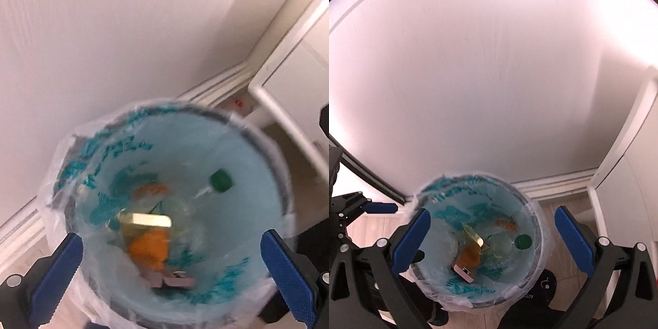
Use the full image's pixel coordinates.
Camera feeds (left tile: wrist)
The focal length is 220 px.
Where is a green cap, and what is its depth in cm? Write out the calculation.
Location: (221, 180)
Edge pixels: (214, 173), (228, 190)
Size in pixels = sqrt((228 - 214)**2 + (190 - 173)**2) = 22 px
Real size ~ 3.2 cm
Distance from the camera = focal length * real size / size in pixels = 220 * 3.2 / 22 = 32.0 cm
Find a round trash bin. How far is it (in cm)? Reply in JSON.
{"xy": [277, 169], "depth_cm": 24.1}
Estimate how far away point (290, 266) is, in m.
0.073
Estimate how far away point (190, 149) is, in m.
0.297
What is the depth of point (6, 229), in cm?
30.0
